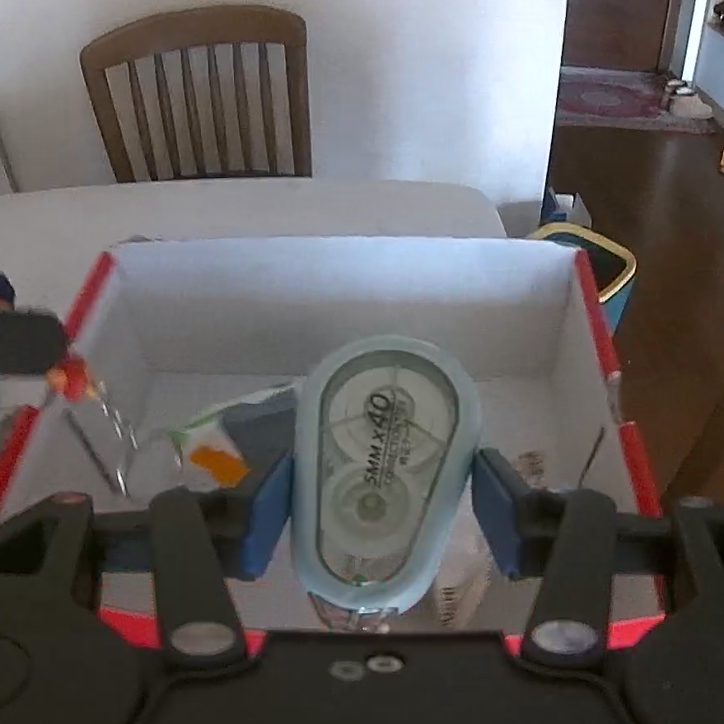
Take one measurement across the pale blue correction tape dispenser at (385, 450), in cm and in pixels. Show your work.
Actual size ≈ 5.9 cm
Endpoints: (378, 612), (391, 338)
Size in the image = √((391 - 378)² + (612 - 338)²) = 274 px
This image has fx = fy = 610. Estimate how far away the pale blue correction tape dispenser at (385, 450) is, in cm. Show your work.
Distance = focal length × actual size / size in the image = 610 × 5.9 / 274 = 13.1 cm
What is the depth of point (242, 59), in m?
1.050
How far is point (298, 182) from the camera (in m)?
0.559
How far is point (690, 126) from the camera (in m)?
2.269
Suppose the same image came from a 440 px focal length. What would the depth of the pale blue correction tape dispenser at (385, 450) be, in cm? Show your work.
Distance = focal length × actual size / size in the image = 440 × 5.9 / 274 = 9.5 cm
